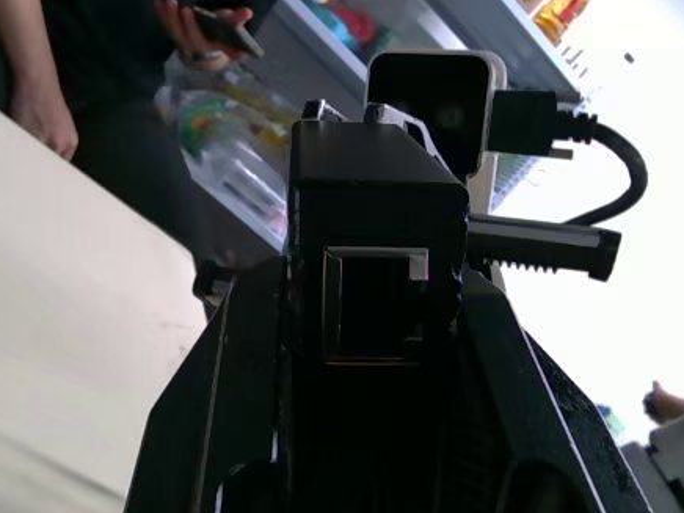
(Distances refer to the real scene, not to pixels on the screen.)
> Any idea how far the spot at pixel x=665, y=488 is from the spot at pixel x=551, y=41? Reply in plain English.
The estimated distance from the spot at pixel x=551, y=41 to the spot at pixel x=665, y=488 is 57.1 inches.
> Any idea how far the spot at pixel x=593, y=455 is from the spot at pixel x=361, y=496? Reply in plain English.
The estimated distance from the spot at pixel x=361, y=496 to the spot at pixel x=593, y=455 is 1.2 inches.
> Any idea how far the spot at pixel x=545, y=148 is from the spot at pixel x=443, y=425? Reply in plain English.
The estimated distance from the spot at pixel x=443, y=425 to the spot at pixel x=545, y=148 is 5.4 inches.
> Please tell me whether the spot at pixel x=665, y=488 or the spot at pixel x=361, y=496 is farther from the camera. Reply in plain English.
Comparing the spot at pixel x=665, y=488 with the spot at pixel x=361, y=496, the object at greater depth is the spot at pixel x=665, y=488.
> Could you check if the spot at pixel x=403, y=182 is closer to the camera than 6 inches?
yes
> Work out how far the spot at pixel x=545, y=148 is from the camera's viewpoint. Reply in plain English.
The camera sees the spot at pixel x=545, y=148 at a depth of 7.7 inches.
